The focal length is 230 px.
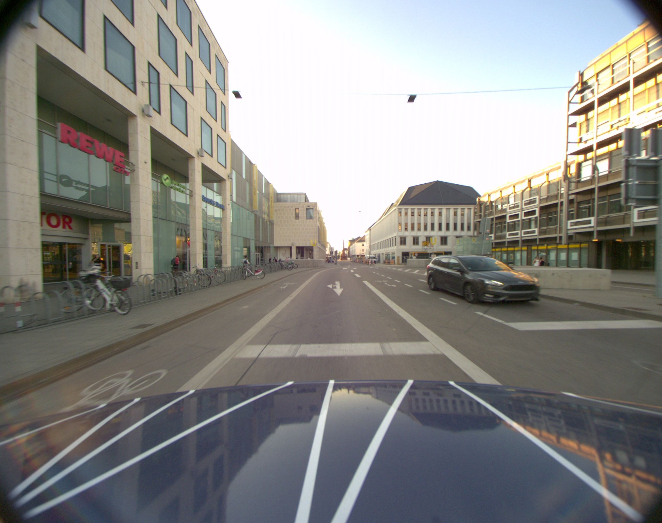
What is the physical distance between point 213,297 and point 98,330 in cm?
420

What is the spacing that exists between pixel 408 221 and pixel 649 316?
49451 millimetres

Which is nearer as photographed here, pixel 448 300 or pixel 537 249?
pixel 448 300

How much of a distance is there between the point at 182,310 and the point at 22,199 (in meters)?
6.91

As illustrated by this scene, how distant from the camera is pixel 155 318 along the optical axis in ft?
20.7

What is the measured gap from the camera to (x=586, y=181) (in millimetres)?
23295

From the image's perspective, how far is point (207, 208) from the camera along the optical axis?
2530 cm

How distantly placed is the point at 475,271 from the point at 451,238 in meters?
49.4

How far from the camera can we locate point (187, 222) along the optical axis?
2174 cm

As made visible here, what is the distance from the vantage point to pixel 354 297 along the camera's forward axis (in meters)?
9.22

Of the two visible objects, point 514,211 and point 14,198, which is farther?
point 514,211

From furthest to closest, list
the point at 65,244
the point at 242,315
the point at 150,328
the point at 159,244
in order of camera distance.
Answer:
the point at 159,244, the point at 65,244, the point at 242,315, the point at 150,328

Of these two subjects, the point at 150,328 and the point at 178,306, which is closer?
the point at 150,328

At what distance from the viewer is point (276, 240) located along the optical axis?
173ft

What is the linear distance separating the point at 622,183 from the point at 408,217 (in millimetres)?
46655

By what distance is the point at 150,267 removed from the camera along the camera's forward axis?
1329 centimetres

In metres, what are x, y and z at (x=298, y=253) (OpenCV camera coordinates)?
(-8.18, -2.54, 56.08)

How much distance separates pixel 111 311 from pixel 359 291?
8.35 meters

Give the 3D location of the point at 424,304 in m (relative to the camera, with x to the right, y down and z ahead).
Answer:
(3.06, 1.31, 7.68)

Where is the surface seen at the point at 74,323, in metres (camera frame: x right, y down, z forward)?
(-6.62, 1.52, 5.97)

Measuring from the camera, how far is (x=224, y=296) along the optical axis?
31.9 ft

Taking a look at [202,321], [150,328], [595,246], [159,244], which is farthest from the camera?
[595,246]

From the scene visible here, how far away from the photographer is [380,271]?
23.7 m
